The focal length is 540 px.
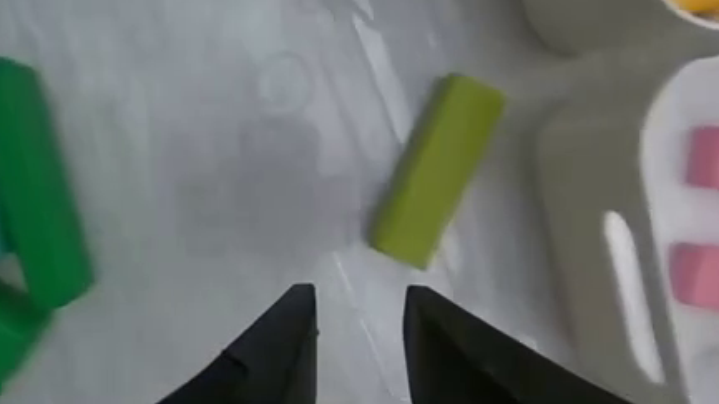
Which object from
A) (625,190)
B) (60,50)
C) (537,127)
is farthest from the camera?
(537,127)

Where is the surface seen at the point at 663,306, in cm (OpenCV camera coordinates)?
(8.8, 3.1, 16.5)

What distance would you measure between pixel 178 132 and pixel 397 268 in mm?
108

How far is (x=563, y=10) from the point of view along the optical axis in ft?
0.660

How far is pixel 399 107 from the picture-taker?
0.746 ft

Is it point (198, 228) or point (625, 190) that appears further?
point (198, 228)

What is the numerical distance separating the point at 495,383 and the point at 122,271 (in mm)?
190

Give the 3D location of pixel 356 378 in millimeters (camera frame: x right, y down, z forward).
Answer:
(-2, 77, 235)

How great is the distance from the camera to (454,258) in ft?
0.776

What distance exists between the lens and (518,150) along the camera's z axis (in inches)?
9.30

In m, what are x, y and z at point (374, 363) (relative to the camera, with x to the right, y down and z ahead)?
(0.006, 0.070, 0.236)

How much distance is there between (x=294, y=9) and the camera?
218 mm

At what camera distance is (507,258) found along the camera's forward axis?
0.240m

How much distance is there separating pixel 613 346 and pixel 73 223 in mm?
210

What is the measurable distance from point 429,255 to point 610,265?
0.210 ft

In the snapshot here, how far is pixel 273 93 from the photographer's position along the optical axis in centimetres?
22.0

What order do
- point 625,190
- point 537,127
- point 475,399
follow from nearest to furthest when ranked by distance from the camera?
point 475,399
point 625,190
point 537,127

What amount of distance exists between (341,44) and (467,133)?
0.204 ft

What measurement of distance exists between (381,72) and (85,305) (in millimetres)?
157

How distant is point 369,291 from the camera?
0.764 feet

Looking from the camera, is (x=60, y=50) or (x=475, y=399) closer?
(x=475, y=399)

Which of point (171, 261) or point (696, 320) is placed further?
point (696, 320)

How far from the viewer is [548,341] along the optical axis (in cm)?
24.6
